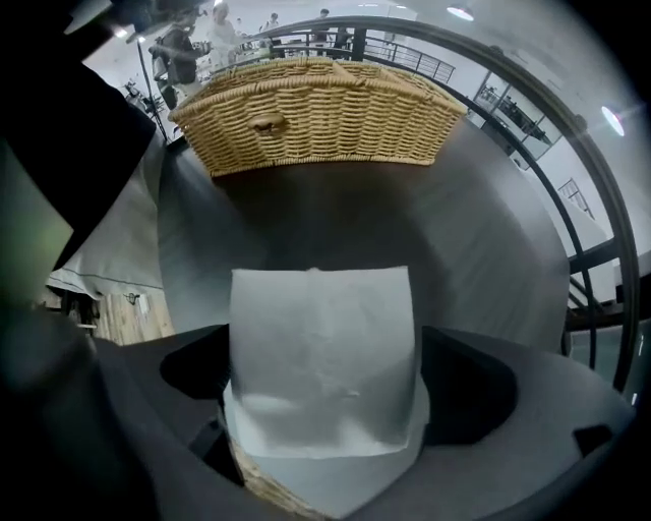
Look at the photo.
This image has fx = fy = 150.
> the camera and the surface at (465, 321) more than 20cm apart? Return a boolean.
True
